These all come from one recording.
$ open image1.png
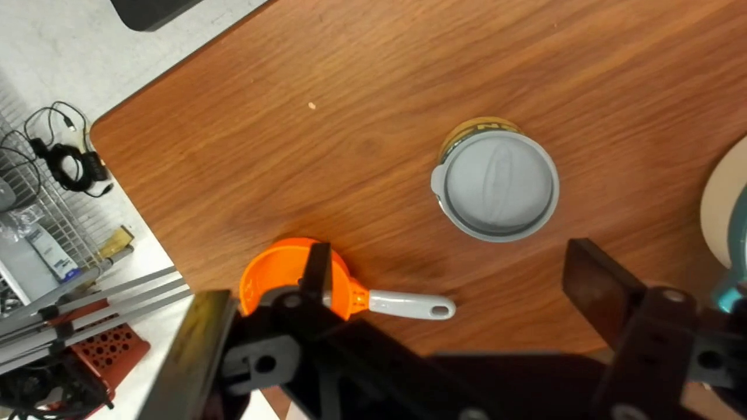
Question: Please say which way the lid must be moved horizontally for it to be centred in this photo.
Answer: Left.

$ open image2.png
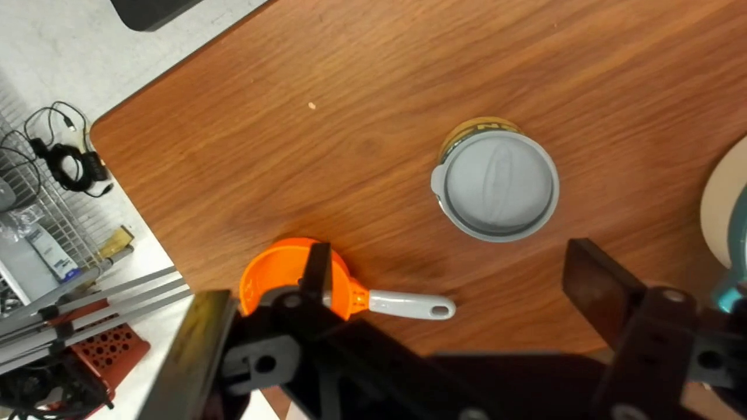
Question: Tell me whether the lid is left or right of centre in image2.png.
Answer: Right.

